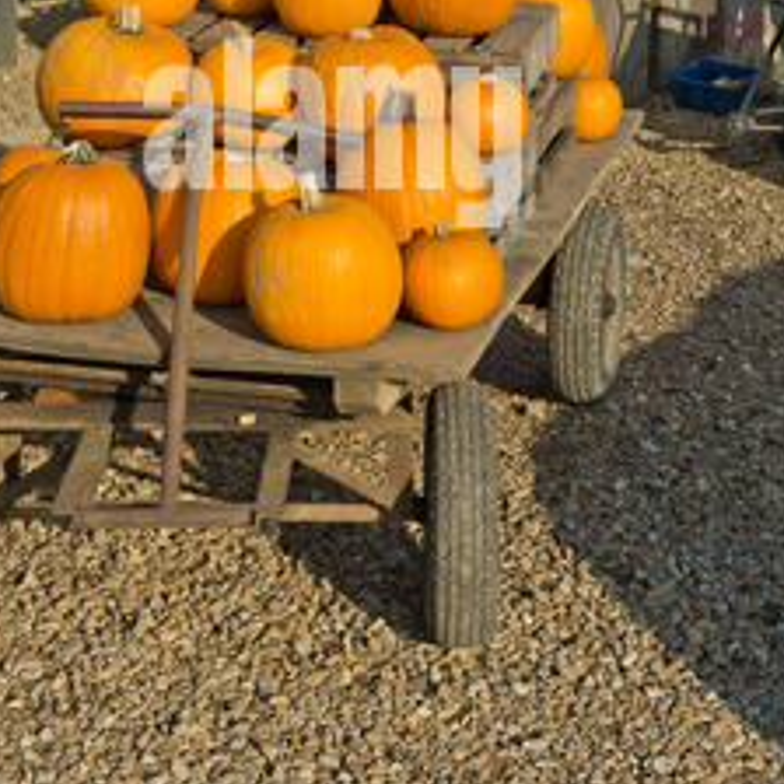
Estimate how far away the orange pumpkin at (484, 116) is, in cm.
399.0
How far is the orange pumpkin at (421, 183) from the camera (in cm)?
375.6
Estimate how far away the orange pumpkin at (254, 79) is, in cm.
404.3
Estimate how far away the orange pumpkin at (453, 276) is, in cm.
353.1
